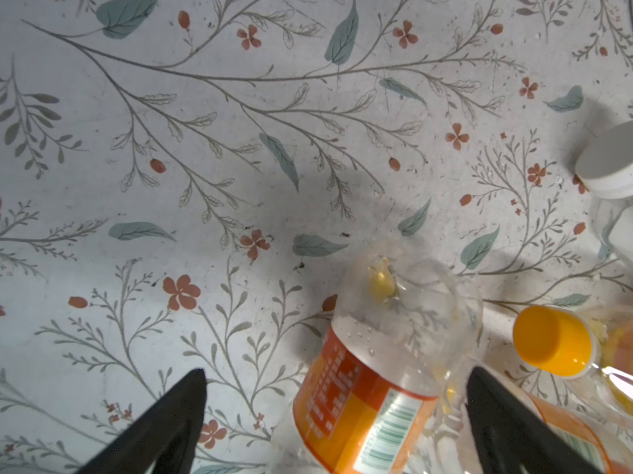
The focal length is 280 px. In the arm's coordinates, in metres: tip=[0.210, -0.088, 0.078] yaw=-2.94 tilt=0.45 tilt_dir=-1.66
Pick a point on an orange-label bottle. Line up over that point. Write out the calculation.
Orange-label bottle: at (364, 390)
Where the gripper would land: (323, 346)
Offset right in the image: about 0.014 m
Offset up in the image: about -0.011 m
Image right, in the arm's axes = (cos(yaw), sin(yaw)) = (cos(-2.94), sin(-2.94)) = (-0.980, -0.200)
Image up, in the arm's axes = (-sin(yaw), cos(yaw)) = (0.200, -0.980)
Move = offset right * image right + offset up * image up = 0.014 * (-0.980, -0.200) + (-0.011) * (0.200, -0.980) = (-0.016, 0.008) m
New position = tip + move = (0.210, -0.088) + (-0.016, 0.008) = (0.194, -0.080) m
Distance to move = sqrt((-0.016)^2 + 0.008^2) = 0.018 m
Lined up already (within 0.02 m)? 0.018 < 0.02, so yes
